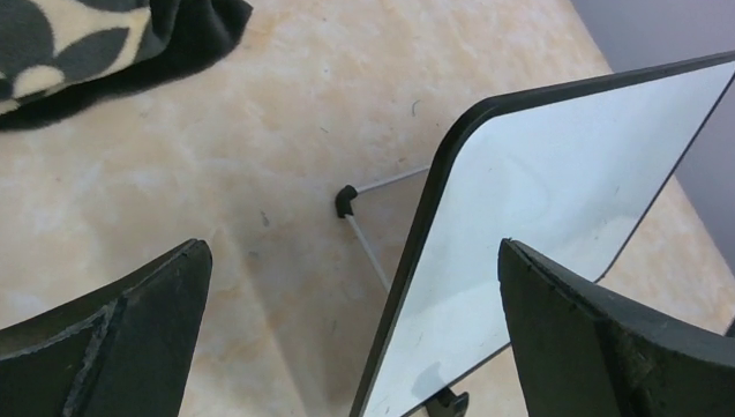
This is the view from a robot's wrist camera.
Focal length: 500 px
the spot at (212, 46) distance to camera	333 mm
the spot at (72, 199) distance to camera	259 mm
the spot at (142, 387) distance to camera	102 mm
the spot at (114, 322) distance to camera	88 mm
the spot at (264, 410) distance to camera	279 mm
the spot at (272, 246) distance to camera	316 mm
